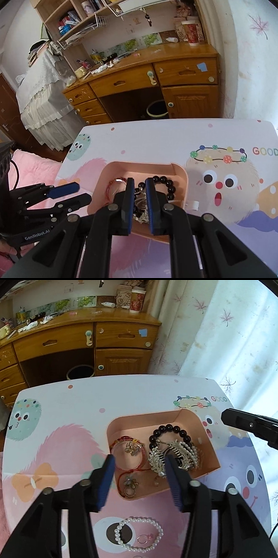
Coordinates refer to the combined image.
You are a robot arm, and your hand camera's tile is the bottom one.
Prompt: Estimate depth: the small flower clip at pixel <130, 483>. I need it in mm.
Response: I'd estimate 194 millimetres.

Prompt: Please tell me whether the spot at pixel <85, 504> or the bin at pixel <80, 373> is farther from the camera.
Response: The bin at pixel <80, 373> is more distant.

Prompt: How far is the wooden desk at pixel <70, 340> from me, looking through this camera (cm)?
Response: I'd say 52.4 centimetres.

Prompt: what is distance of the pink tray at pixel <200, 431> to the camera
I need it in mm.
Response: Its depth is about 235 millimetres.

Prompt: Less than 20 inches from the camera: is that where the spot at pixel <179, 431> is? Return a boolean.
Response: true

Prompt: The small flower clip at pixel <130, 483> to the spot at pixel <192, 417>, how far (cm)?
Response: My estimate is 17.1 centimetres.

